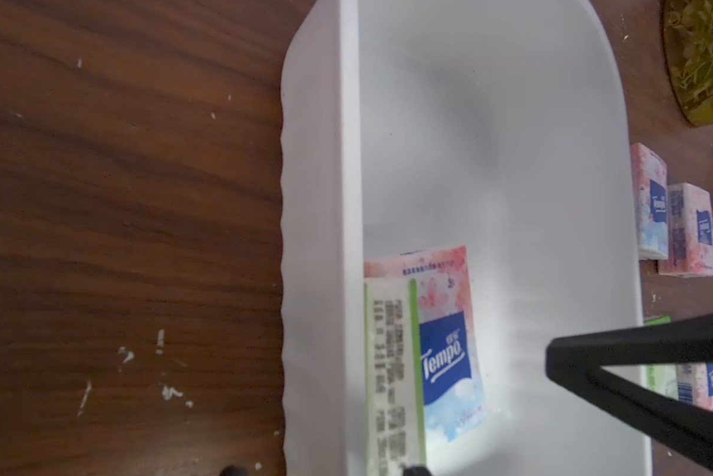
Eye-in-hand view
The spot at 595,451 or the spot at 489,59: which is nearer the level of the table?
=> the spot at 489,59
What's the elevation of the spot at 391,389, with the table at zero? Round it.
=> approximately 2 in
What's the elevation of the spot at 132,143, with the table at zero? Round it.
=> approximately 0 in
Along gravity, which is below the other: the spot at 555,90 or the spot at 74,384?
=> the spot at 74,384
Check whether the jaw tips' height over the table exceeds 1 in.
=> yes
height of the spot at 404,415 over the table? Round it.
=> approximately 2 in
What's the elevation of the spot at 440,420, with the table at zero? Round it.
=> approximately 1 in
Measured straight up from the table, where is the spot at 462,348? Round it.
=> approximately 1 in
